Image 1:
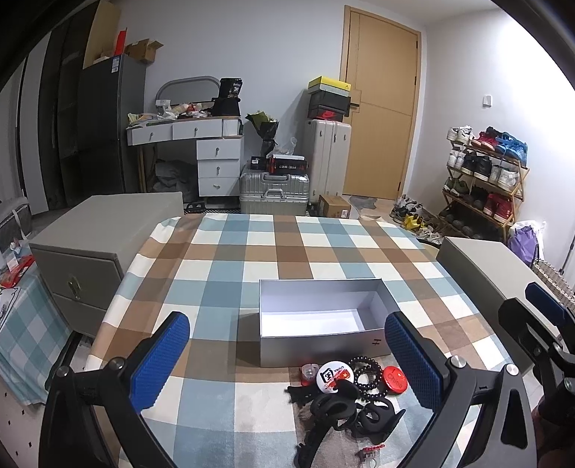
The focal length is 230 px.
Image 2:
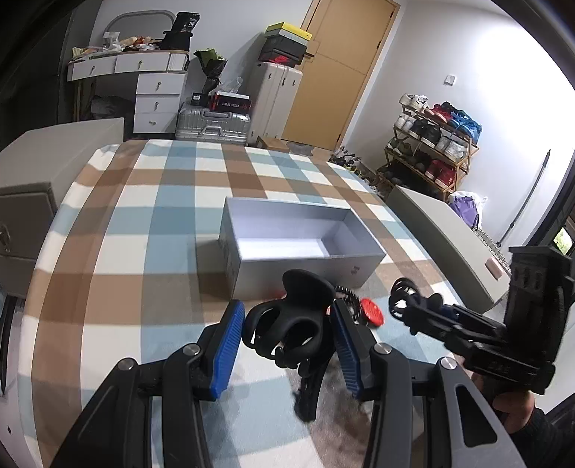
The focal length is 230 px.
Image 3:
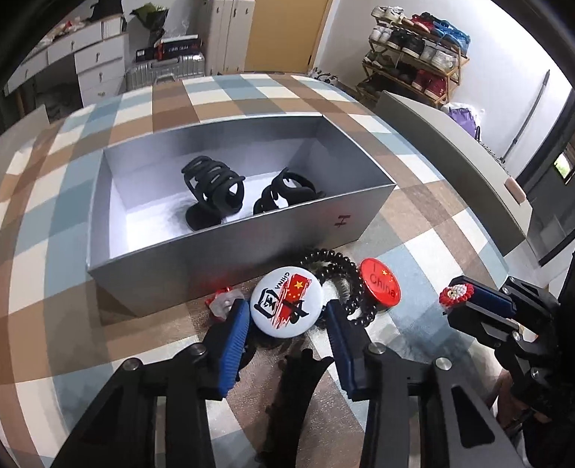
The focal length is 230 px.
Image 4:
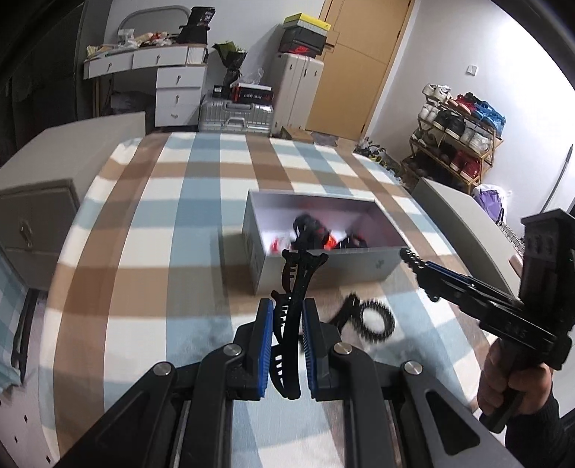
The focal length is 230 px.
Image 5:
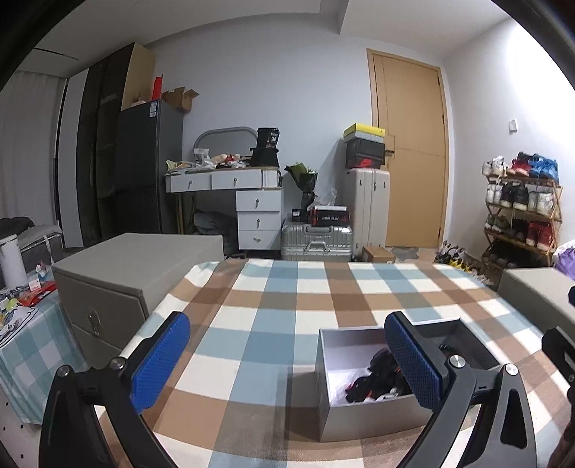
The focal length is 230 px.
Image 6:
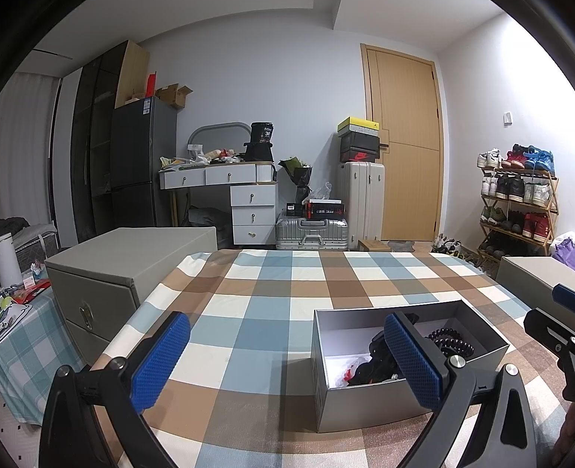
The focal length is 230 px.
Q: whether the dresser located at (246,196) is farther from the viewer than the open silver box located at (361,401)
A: Yes
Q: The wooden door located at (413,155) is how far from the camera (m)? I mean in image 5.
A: The wooden door located at (413,155) sits 1.954 m from the camera.
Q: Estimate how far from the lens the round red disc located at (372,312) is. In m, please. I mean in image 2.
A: Along the camera's viewing axis, the round red disc located at (372,312) is 0.254 m out.
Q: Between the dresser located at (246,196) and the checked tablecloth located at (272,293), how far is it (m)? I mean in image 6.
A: Measured in 3D, the distance from the checked tablecloth located at (272,293) to the dresser located at (246,196) is 1.385 m.
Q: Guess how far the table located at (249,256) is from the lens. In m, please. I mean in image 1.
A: The camera sees the table located at (249,256) at a depth of 0.455 m.
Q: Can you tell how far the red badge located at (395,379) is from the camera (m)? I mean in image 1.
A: Measured from the camera, the red badge located at (395,379) is 0.215 m away.
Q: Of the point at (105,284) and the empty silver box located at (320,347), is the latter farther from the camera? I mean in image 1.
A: No
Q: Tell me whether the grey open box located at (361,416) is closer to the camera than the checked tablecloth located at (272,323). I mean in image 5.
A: Yes
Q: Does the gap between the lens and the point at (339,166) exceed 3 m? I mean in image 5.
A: No
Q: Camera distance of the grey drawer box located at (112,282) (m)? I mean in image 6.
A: The distance from the camera to the grey drawer box located at (112,282) is 0.303 m.
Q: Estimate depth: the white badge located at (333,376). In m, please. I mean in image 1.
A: The white badge located at (333,376) is at a depth of 0.214 m.
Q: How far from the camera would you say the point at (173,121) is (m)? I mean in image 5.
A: In camera coordinates, the point at (173,121) has a depth of 1.766 m.
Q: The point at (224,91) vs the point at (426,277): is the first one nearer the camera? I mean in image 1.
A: No
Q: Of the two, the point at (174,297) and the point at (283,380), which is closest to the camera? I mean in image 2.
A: Checking the point at (174,297) against the point at (283,380), the one with less depth is the point at (283,380).
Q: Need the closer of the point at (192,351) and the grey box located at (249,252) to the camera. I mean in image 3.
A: Checking the point at (192,351) against the grey box located at (249,252), the one with less depth is the point at (192,351).
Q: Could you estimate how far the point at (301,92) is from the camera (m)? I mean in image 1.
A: The camera sees the point at (301,92) at a depth of 1.814 m.
